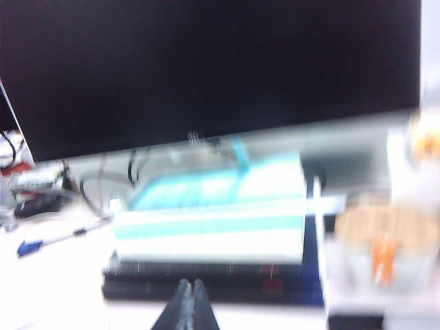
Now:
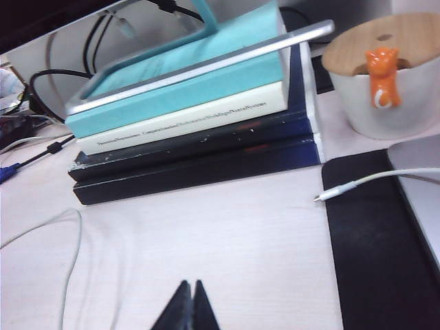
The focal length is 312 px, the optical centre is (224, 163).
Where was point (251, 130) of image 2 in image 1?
[271, 277]
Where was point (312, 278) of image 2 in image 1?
out of view
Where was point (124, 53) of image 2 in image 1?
[165, 165]
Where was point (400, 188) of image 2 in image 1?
out of view
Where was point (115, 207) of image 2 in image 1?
[135, 316]
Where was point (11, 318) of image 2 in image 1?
out of view
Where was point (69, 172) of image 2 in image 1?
[101, 274]
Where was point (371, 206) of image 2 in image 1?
out of view
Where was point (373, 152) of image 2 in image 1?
[371, 316]
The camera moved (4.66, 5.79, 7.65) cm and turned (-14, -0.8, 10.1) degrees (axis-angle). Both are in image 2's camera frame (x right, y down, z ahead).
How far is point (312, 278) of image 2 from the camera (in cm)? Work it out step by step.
In image 1: out of view, so can't triangulate
Estimated depth ≈ 21.5 cm
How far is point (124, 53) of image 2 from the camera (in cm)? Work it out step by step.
In image 1: (165, 165)
Lens distortion: small
Without the rotation = (165, 165) rotated by (14, 0.8, -10.1) degrees = (163, 98)
Disparity in y = 98 − 53 = 45 px
Pixels from centre = 98 − 163 = -65 px
Depth = (focal length × move down − pixels from centre × move ahead) / disparity = (312 × 5.79 − (-65) × 7.65) / 45 = (1806.48 − (-497.25)) / 45 = 2303.73 / 45 = 51.2 cm
